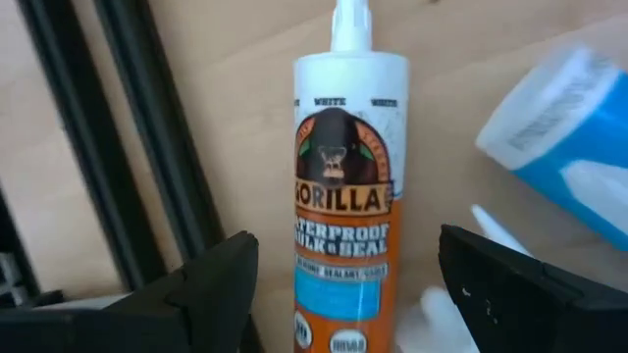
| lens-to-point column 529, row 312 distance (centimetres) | 6.5 |
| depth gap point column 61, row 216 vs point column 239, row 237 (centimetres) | 14.1 |
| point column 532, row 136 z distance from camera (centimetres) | 11.5 |
